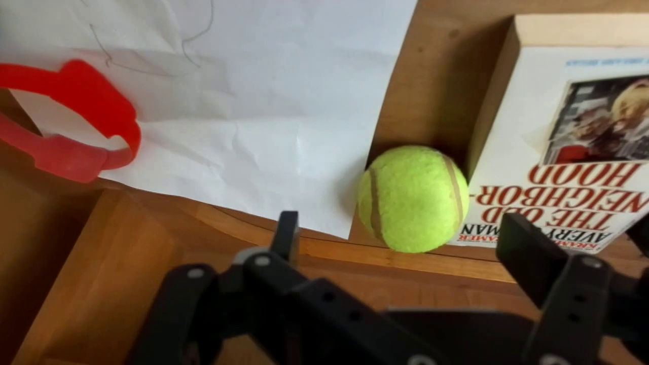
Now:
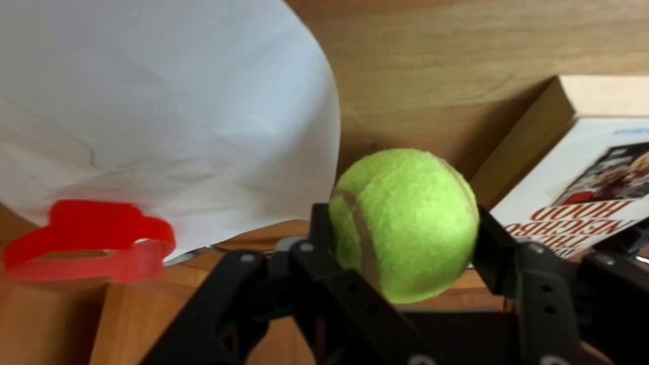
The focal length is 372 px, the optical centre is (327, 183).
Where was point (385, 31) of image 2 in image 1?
out of view
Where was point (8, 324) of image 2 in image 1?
out of view
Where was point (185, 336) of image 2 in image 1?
on the gripper
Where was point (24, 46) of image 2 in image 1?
out of view
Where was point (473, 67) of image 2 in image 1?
out of view
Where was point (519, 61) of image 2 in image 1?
out of view
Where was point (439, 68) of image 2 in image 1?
out of view
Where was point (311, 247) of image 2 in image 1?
on the gripper
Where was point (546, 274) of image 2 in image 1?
on the gripper
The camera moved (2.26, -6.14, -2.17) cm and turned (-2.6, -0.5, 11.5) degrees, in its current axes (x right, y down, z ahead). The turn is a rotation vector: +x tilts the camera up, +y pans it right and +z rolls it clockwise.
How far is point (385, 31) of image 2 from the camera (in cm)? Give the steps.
Match in image 1: out of view, so can't triangulate
Depth by eye ~ 11.5 cm
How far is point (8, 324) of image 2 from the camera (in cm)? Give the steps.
Match in image 1: out of view, so can't triangulate
Depth by eye ~ 33.3 cm
